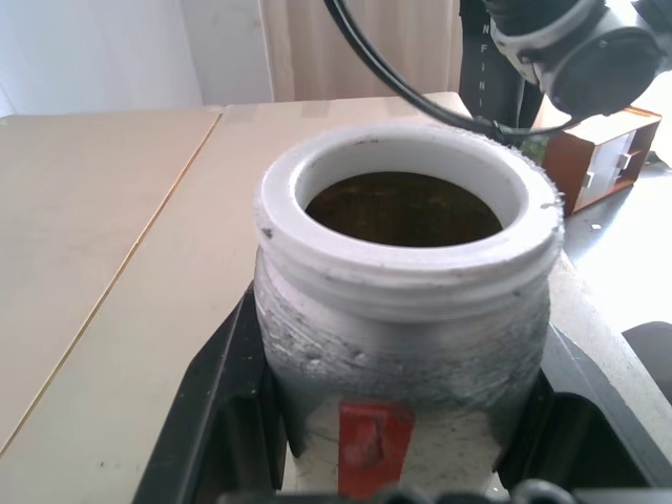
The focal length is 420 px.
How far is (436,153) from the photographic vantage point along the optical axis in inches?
2.60

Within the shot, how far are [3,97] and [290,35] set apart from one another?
585mm

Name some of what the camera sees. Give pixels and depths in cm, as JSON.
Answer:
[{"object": "jar", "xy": [404, 316], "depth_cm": 5.0}]

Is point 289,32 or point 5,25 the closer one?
point 5,25

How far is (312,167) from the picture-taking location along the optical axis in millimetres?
63

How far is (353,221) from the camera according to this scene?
2.95 inches

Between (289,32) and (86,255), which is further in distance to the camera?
(289,32)

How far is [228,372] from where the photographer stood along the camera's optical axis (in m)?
0.062

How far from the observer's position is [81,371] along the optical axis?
27.5cm

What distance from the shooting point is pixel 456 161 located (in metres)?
0.065

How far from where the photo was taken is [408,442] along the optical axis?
0.060m

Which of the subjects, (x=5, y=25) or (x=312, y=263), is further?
(x=5, y=25)

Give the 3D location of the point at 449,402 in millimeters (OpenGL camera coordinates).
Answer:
(15, -21, -56)

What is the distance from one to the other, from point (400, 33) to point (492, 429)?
102.8 centimetres

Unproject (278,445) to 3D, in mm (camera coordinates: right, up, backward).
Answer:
(-10, -32, -68)

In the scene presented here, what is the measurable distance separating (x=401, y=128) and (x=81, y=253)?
0.398 metres

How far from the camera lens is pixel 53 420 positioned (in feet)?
0.810

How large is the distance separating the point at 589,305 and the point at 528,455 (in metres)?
0.273
